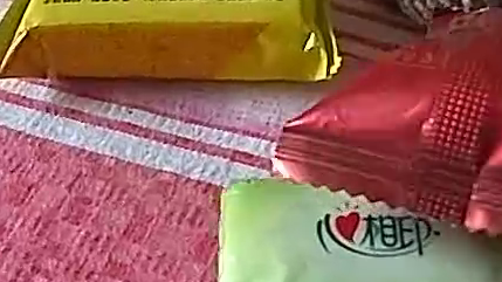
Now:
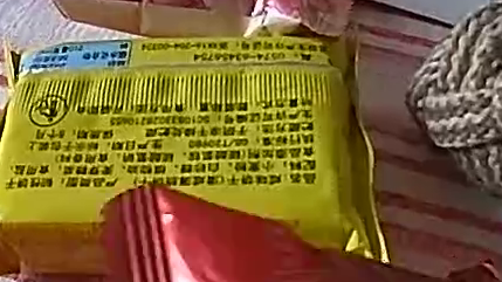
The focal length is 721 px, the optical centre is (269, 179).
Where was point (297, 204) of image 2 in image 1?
[269, 13]
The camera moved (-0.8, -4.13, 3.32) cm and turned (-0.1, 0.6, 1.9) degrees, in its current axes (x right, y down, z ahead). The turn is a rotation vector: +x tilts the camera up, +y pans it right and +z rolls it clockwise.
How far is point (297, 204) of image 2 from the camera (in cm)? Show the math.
Match in image 1: (269, 13)
Lens distortion: small
Without the rotation = (269, 13) rotated by (0.1, -0.6, -1.9) degrees = (256, 12)
Shift in y = 12 - 204 = -192 px
Pixels from centre = 12 - 179 = -167 px
Depth = (focal length * move down - pixels from centre * move ahead) / shift = (721 * (-4.13) - (-167) * 3.32) / (-192) = (-2977.73 - (-554.44)) / (-192) = -2423.29 / (-192) = 12.6 cm
